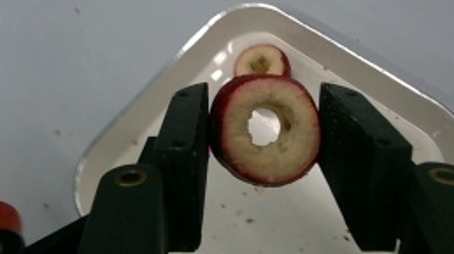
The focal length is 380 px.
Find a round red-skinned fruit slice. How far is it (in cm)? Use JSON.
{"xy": [270, 163], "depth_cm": 7.9}
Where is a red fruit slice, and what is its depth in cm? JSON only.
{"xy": [263, 58], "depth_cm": 19.6}
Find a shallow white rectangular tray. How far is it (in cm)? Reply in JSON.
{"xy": [279, 251], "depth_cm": 16.8}
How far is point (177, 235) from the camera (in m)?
0.073
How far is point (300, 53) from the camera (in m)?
0.208
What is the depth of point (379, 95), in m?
0.181
